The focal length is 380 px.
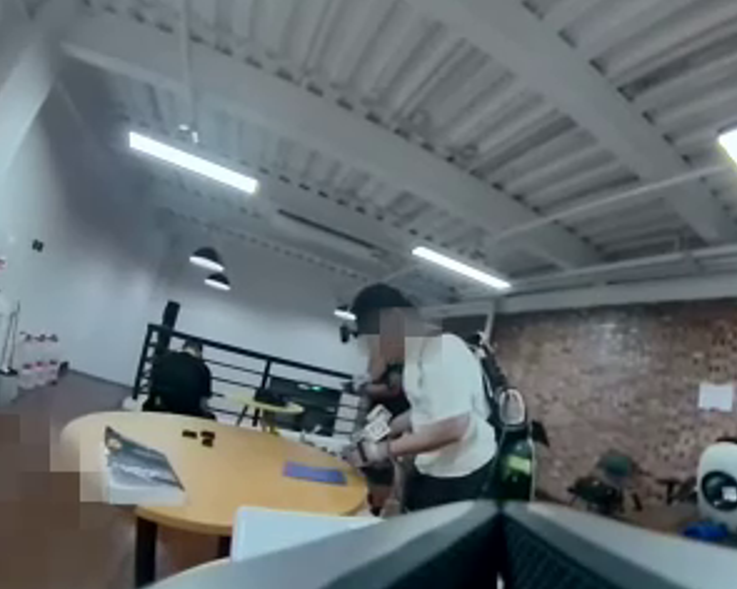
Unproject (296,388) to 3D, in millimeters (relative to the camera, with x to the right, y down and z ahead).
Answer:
(-910, 1127, 4680)

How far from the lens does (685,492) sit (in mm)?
1708

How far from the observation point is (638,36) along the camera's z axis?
130.1 cm

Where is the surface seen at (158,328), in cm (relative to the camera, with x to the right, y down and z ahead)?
(-226.3, 33.1, 406.1)

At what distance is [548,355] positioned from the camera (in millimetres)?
3976

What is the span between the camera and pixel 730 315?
2106 mm

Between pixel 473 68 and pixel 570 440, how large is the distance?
345.1cm

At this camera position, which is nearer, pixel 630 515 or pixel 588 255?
pixel 630 515

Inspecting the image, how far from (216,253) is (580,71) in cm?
454.8

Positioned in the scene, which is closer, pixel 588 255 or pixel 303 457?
pixel 303 457

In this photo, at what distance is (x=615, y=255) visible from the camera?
136.46 inches

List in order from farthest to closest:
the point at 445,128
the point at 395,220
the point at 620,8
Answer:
the point at 395,220 > the point at 445,128 > the point at 620,8

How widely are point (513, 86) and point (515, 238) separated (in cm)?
155.7

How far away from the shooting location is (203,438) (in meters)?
1.326

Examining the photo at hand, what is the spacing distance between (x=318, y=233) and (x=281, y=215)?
482mm

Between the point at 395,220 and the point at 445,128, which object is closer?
the point at 445,128

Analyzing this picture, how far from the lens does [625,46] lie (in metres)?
1.384

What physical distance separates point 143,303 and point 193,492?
4.599m

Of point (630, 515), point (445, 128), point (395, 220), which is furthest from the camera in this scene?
point (395, 220)

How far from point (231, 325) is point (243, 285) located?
1.744ft

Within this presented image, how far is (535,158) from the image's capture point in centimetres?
256.8

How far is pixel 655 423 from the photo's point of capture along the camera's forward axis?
2470mm

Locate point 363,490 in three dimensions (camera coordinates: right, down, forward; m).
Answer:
(-0.042, 0.628, 1.152)
